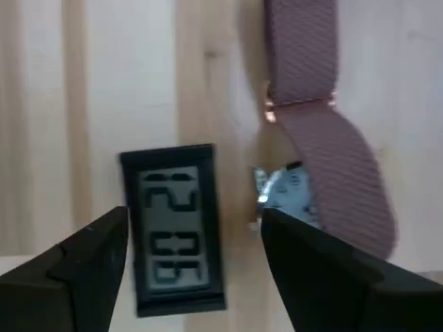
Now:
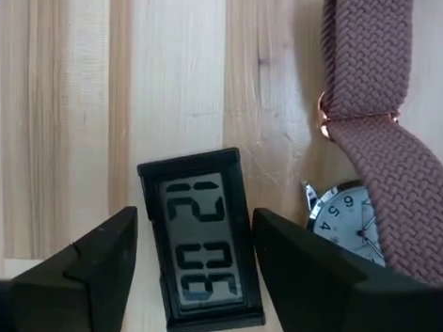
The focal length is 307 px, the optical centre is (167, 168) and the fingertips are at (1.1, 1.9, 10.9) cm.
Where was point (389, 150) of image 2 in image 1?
[327, 133]
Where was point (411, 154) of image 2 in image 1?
[344, 136]
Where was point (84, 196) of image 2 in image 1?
[47, 188]
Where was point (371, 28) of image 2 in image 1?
[304, 22]
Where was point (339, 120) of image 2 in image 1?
[282, 106]
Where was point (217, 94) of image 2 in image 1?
[169, 87]
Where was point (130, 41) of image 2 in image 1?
[84, 40]
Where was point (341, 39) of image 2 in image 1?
[279, 31]
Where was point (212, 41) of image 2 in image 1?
[161, 37]
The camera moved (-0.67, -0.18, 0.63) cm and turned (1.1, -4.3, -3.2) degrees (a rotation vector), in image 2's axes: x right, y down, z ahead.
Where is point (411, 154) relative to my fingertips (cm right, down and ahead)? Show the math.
Same point in image 1: (344, 136)
Lens distortion: small
With the camera's turn undone = (344, 136) rotated by (-1.1, 4.3, 3.2) degrees = (377, 152)
Disparity in x = 377 − 411 = -34 px
Pixels from centre = 377 − 167 = 210 px
Depth = (focal length × move right − pixels from centre × move ahead) / disparity = (307 × (-0.67) − 210 × 0.63) / (-34) = (-205.69 − 132.3) / (-34) = -337.99 / (-34) = 9.9 cm
Right of the camera = (x − centre x) × depth / focal length = (411 − 167) × 9.9 / 307 = 7.9 cm
Down from the camera = (y − centre y) × depth / focal length = (154 − 168) × 9.9 / 307 = -0.5 cm
Offset = (right, down, depth) − fingertips = (7.9, -0.5, 9.9) − (1.1, 1.9, 10.9) = (6.8, -2.4, -1.0) cm
Between the fingers? no
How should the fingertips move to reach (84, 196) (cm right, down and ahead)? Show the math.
Same point in image 1: (47, 188)
Lens distortion: small
With the camera's turn undone = (47, 188) rotated by (-1.1, 4.3, 3.2) degrees = (72, 187)
Disparity in x = 72 − 84 = -12 px
Pixels from centre = 72 − 167 = -95 px
Depth = (focal length × move right − pixels from centre × move ahead) / disparity = (307 × (-0.67) − (-95) × 0.63) / (-12) = (-205.69 − (-59.85)) / (-12) = -145.84 / (-12) = 12.2 cm
Right of the camera = (x − centre x) × depth / focal length = (84 − 167) × 12.2 / 307 = -3.3 cm
Down from the camera = (y − centre y) × depth / focal length = (196 − 168) × 12.2 / 307 = 1.1 cm
Offset = (right, down, depth) − fingertips = (-3.3, 1.1, 12.2) − (1.1, 1.9, 10.9) = (-4.4, -0.8, 1.3) cm
Between the fingers? maybe
